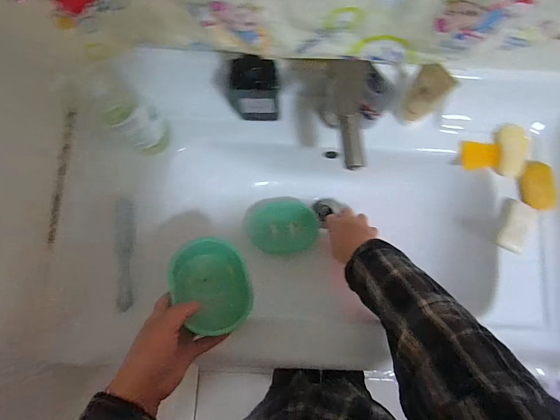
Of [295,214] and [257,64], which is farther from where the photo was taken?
[295,214]

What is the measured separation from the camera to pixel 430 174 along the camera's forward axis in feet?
1.92

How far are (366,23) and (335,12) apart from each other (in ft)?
0.09

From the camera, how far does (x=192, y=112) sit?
580mm

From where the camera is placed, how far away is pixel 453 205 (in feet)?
1.85

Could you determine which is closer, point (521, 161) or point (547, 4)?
point (547, 4)

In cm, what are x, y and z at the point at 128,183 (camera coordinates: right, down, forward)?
(-23.2, -4.0, 53.9)

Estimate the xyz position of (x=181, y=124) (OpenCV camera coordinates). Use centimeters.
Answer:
(-16.4, -14.5, 57.9)

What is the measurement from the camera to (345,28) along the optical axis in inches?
9.86

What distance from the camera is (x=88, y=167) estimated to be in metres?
0.51

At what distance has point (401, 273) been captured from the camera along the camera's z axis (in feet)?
1.31

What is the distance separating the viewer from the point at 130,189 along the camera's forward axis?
0.54m

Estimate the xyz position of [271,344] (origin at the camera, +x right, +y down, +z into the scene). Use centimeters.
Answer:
(-1.3, 24.6, 61.2)

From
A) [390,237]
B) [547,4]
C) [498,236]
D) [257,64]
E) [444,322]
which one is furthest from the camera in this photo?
[390,237]

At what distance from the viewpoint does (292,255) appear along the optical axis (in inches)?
25.32

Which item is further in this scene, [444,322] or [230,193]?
[230,193]

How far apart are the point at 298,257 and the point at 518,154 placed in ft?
1.40

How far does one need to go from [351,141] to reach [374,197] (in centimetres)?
24.8

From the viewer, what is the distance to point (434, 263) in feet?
1.93

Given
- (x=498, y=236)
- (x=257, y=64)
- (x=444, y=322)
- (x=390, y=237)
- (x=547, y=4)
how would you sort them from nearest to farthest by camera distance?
(x=547, y=4) < (x=444, y=322) < (x=257, y=64) < (x=498, y=236) < (x=390, y=237)

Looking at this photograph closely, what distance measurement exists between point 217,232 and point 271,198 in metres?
0.13

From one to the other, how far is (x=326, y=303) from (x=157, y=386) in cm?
32.8

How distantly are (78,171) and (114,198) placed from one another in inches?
2.31
